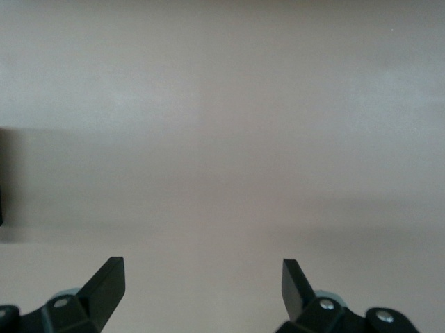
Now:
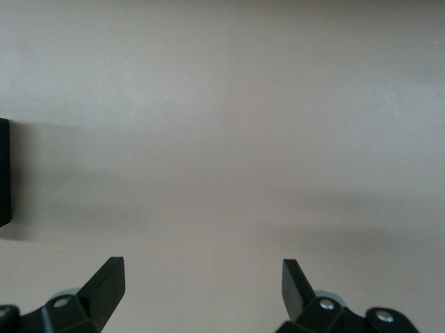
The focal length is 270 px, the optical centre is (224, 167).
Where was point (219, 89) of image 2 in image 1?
[193, 85]
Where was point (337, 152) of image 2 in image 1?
[309, 137]
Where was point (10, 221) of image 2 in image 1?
[1, 224]
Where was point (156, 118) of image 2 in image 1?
[136, 116]
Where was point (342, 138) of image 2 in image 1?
[312, 124]
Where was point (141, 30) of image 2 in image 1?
[116, 34]
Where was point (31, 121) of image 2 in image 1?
[17, 126]
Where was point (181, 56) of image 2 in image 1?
[156, 56]
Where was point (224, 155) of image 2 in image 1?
[202, 147]
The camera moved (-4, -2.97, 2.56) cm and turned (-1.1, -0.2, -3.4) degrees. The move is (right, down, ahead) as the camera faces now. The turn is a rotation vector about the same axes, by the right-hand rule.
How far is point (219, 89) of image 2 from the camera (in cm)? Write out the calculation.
Match in image 1: (193, 85)
Lens distortion: small
Without the rotation = (193, 85) rotated by (1.1, 0.2, 3.4) degrees = (199, 78)
Shift in x = 199 - 219 = -20 px
Pixels from centre = 199 - 224 = -25 px
Depth = (focal length * move right - pixels from centre * move ahead) / shift = (270 * (-4) - (-25) * 2.56) / (-20) = (-1080 - (-64)) / (-20) = -1016 / (-20) = 50.8 cm
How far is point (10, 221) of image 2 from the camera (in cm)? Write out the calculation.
Match in image 1: (1, 224)
Lens distortion: small
Without the rotation = (1, 224) rotated by (1.1, 0.2, 3.4) degrees = (1, 205)
Shift in y = 205 - 221 = -16 px
Pixels from centre = 205 - 167 = 38 px
Depth = (focal length * move down - pixels from centre * move ahead) / shift = (270 * (-2.97) - 38 * 2.56) / (-16) = (-801.9 - 97.28) / (-16) = -899.18 / (-16) = 56.2 cm
